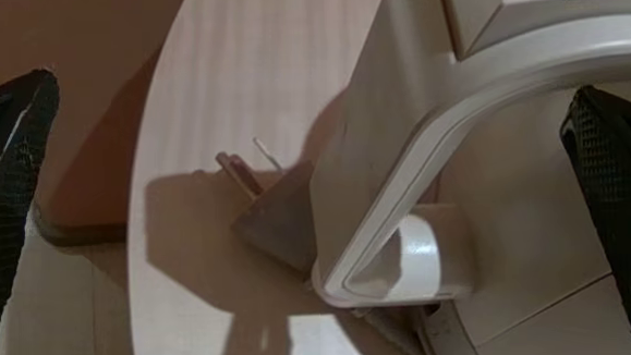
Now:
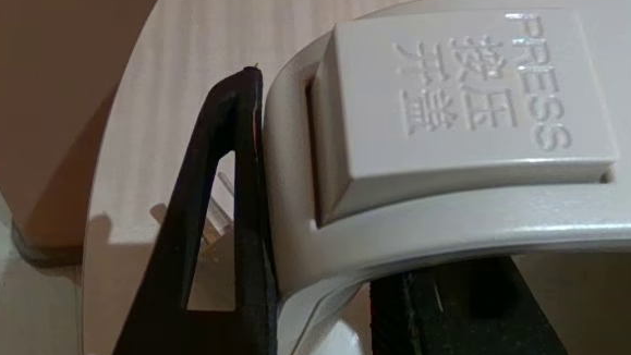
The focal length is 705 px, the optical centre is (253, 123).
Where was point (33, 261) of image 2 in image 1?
[52, 240]
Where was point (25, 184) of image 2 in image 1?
[48, 163]
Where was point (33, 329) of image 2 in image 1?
[50, 305]
